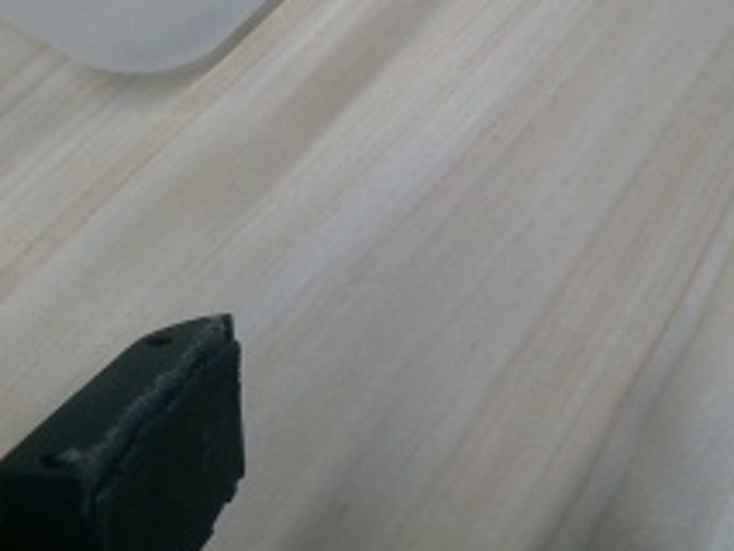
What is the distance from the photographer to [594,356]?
0.448 feet

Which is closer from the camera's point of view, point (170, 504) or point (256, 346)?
point (170, 504)

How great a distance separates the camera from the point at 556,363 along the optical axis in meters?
0.137

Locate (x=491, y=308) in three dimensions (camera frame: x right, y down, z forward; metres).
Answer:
(0.024, 0.006, 0.142)

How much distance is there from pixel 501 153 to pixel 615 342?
1.89 inches

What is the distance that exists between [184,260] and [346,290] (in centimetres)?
3.2

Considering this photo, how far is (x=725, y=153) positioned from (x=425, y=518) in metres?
0.103

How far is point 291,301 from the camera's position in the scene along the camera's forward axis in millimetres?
145

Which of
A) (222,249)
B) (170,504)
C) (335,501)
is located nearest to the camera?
(170,504)

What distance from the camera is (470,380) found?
0.445 ft

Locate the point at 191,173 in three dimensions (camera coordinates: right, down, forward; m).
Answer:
(-0.035, -0.020, 0.159)

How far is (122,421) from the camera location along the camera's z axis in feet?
0.235

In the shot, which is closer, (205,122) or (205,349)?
(205,349)

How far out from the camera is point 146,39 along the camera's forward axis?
0.172 m

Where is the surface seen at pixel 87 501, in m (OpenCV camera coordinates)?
(-0.023, 0.019, 0.065)

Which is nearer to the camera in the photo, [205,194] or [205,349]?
[205,349]

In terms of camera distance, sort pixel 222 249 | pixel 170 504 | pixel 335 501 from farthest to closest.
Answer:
pixel 222 249 > pixel 335 501 > pixel 170 504

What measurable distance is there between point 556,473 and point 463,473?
1.6cm

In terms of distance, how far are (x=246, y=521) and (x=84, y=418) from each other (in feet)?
0.198

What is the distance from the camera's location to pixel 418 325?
0.141 meters

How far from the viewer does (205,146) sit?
16.2 centimetres

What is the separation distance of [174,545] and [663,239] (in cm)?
11.2

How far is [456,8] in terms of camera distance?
17.9cm
